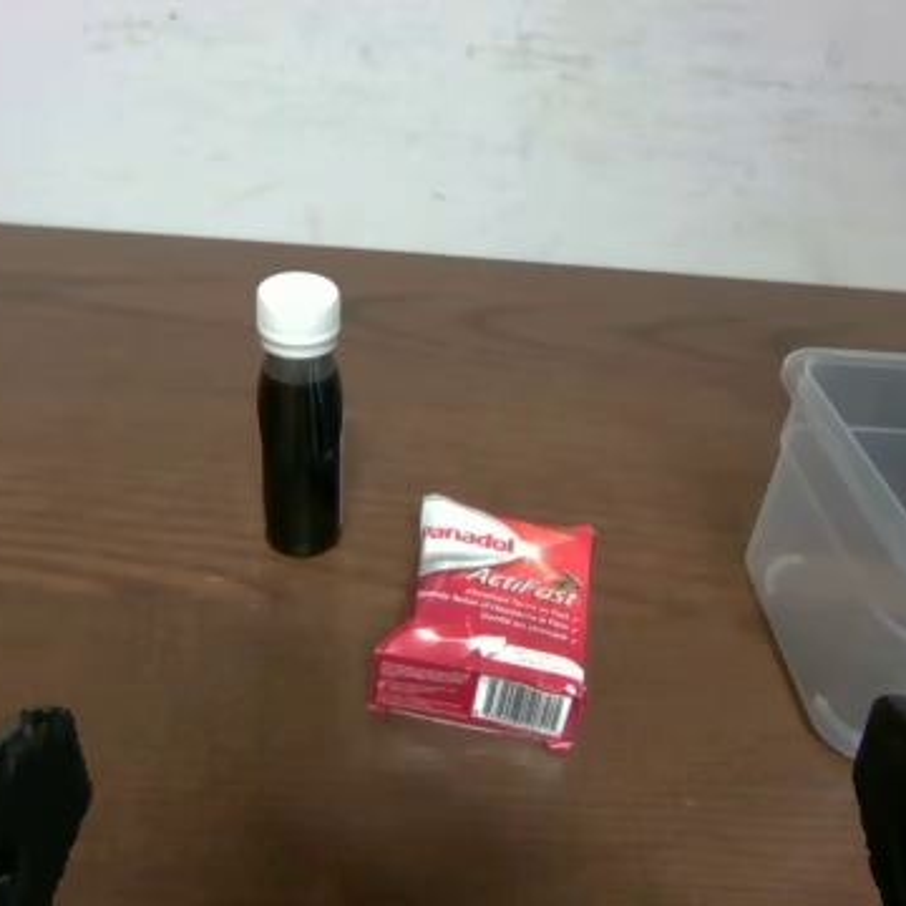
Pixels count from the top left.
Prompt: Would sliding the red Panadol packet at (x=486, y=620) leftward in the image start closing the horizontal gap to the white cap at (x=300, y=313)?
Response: yes

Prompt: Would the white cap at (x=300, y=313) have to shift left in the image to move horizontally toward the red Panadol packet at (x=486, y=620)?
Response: no

